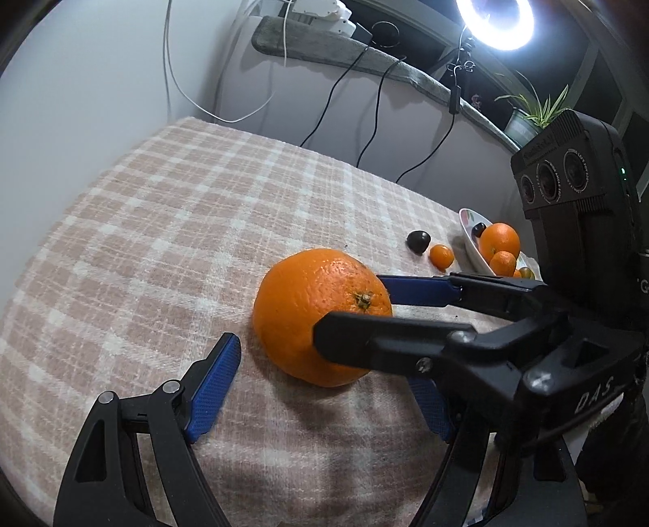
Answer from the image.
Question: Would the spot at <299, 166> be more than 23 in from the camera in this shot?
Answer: No

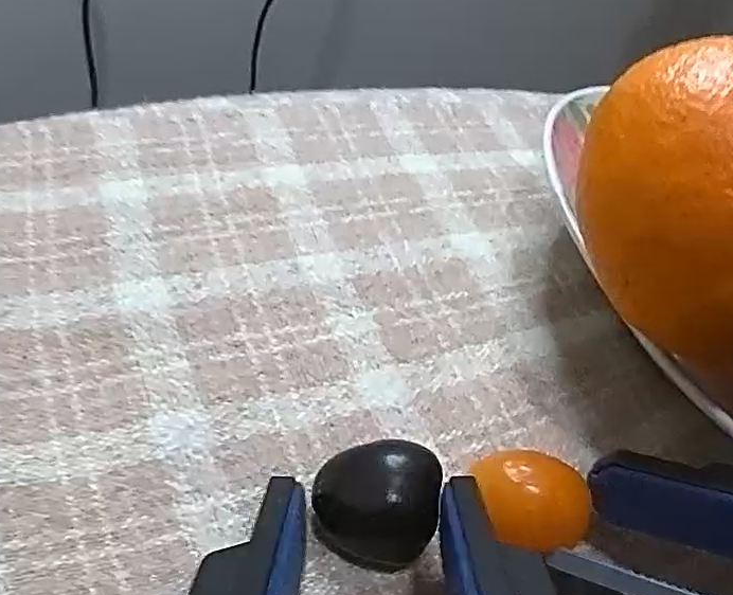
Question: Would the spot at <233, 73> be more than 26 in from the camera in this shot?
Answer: No

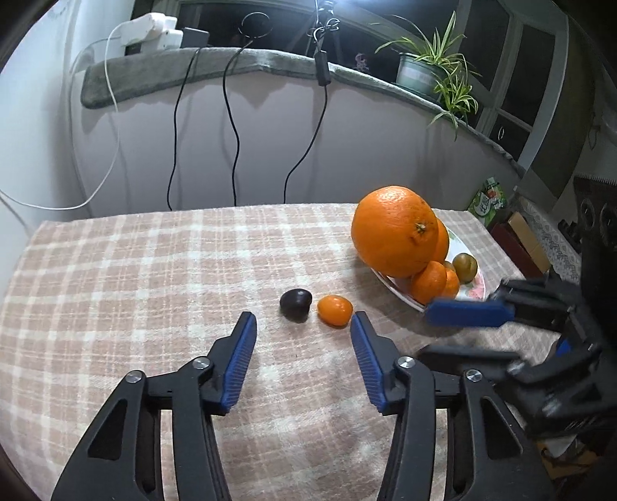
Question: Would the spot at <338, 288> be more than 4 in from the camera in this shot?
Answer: Yes

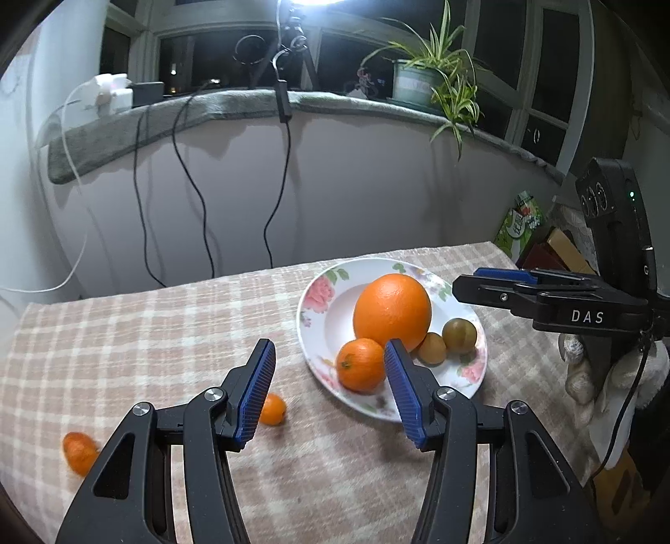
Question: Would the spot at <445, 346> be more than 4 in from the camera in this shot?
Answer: Yes

